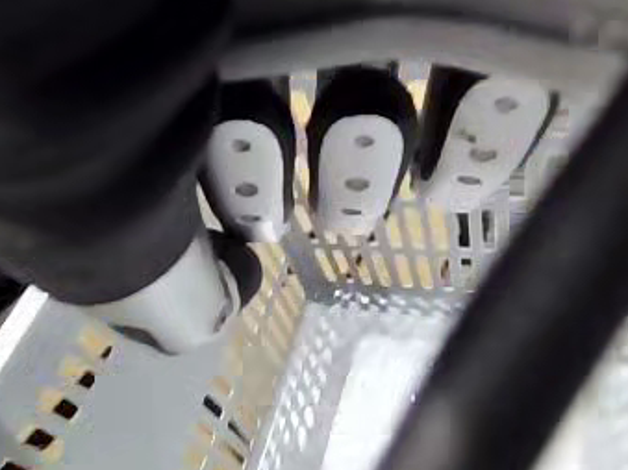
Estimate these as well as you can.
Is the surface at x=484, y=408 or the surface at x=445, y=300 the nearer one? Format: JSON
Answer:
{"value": "surface at x=484, y=408"}
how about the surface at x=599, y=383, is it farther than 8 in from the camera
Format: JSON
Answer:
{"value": true}
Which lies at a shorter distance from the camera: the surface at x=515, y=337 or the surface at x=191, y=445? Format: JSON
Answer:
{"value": "surface at x=515, y=337"}
